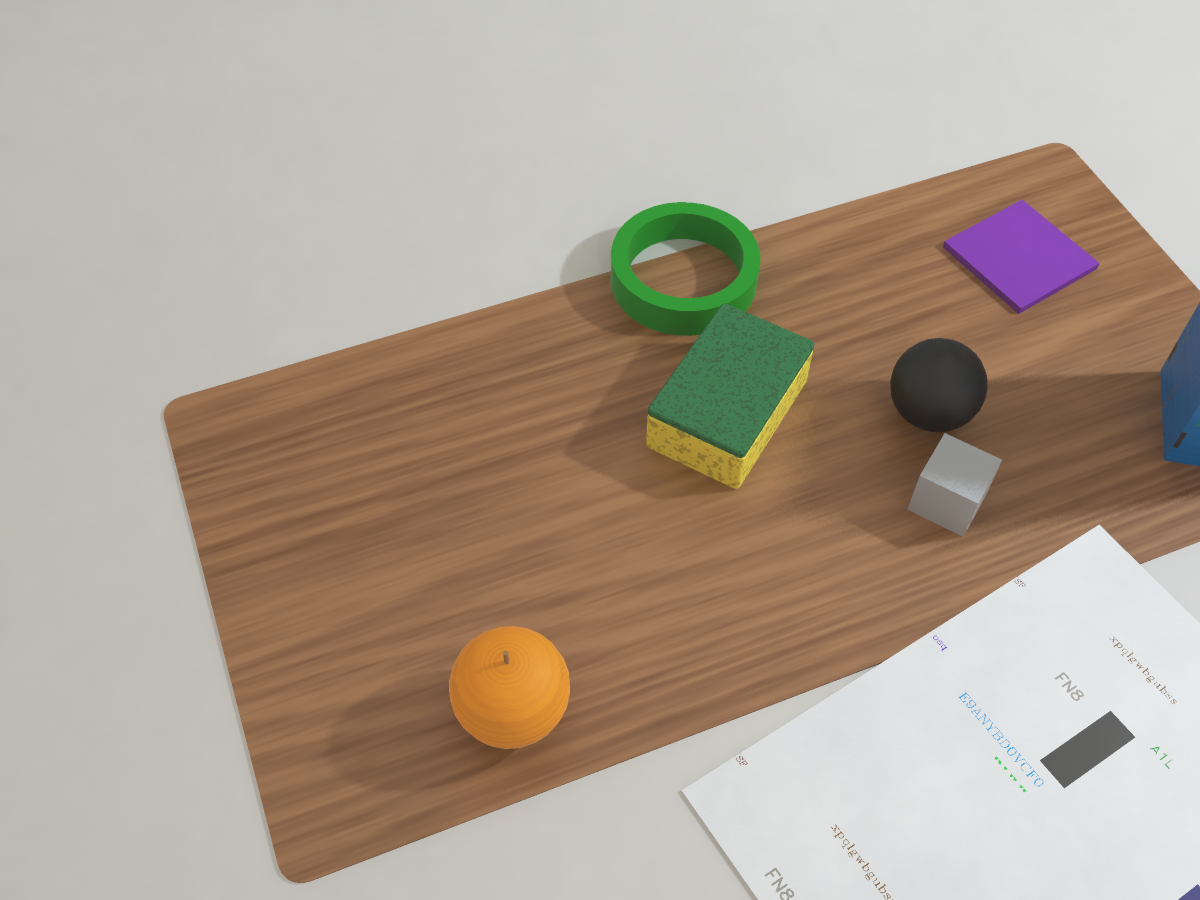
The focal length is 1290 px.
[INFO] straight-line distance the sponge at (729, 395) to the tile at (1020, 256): 25.5 centimeters
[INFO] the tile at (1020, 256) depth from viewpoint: 86.8 centimeters
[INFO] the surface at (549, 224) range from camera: 89.3 centimeters
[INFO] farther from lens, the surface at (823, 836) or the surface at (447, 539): The surface at (447, 539)
